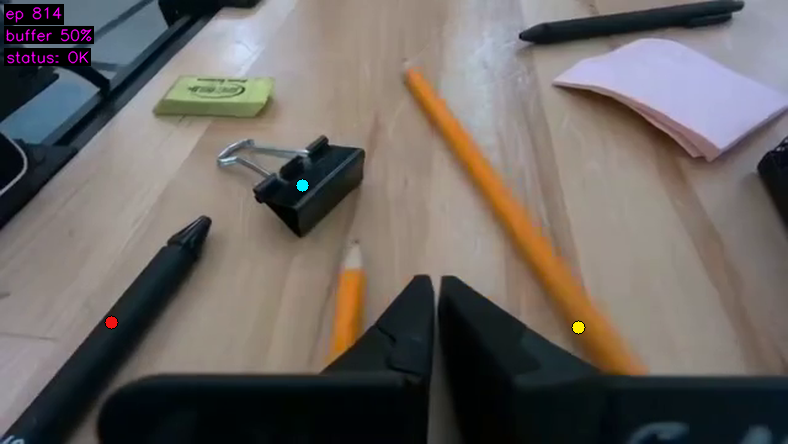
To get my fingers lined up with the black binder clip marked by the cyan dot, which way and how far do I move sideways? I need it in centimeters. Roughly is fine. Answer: 4 to the left
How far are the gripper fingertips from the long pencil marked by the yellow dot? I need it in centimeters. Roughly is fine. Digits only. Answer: 4
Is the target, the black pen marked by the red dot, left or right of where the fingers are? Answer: left
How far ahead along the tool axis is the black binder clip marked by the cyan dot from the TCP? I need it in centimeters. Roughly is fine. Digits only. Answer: 3
